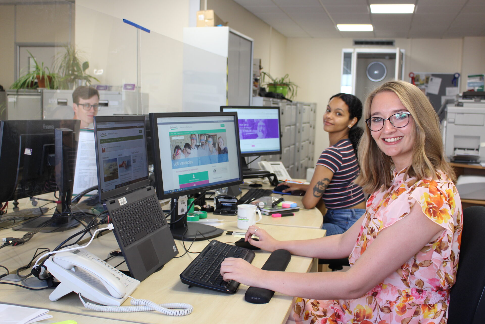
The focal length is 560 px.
farther from camera (the desktop monitor at column 194, row 160 vs the open laptop): desktop monitor
the open laptop major axis length (m): 0.39
the coiled phone cord z-depth (m): 1.18
Euclidean distance the telephone handset at column 90, row 278 to the desktop monitor at column 194, row 160 (m): 0.53
